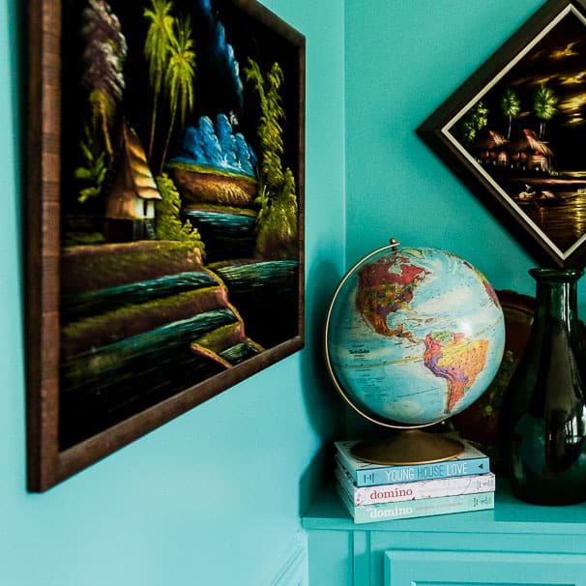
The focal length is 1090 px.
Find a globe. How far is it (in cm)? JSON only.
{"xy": [413, 335], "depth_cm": 175.6}
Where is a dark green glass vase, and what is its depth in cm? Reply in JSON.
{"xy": [556, 402], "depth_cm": 182.7}
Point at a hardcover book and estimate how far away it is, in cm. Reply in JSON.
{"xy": [413, 488], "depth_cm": 181.2}
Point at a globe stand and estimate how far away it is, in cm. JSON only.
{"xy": [407, 449], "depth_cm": 184.2}
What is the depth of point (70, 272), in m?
1.154
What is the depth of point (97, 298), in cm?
118.7
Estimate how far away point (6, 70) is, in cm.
110.7
